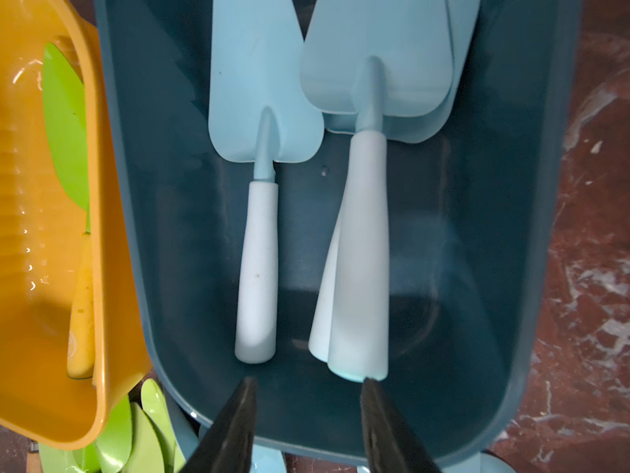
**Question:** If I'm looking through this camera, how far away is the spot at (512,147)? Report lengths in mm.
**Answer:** 97 millimeters

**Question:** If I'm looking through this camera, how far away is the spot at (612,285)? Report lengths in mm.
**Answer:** 144 millimeters

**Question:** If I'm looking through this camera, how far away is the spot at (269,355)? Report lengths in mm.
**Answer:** 159 millimeters

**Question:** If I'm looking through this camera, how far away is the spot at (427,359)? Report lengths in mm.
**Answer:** 150 millimeters

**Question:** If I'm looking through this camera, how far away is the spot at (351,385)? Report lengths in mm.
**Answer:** 151 millimeters

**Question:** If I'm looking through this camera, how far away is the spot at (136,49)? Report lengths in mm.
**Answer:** 118 millimeters

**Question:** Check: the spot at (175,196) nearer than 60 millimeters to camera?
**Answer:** no

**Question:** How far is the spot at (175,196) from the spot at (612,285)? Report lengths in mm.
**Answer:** 237 millimeters

